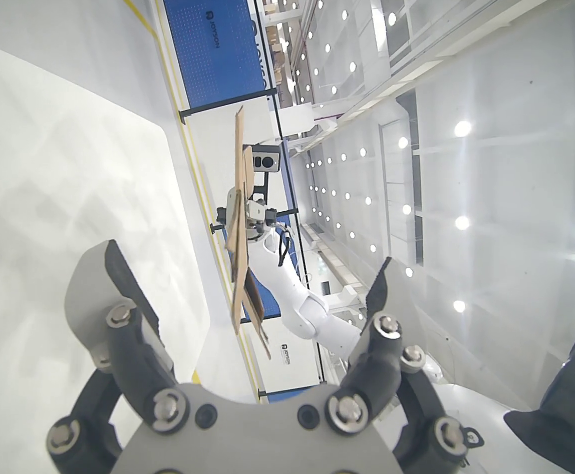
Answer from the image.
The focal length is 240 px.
pixel (323, 175) observed depth: 747 cm
more remote of pixel (329, 45) and pixel (430, 294): pixel (329, 45)
pixel (116, 216) depth: 35 cm
pixel (485, 321) distance to camera: 380 cm
pixel (333, 208) z distance from camera: 765 cm
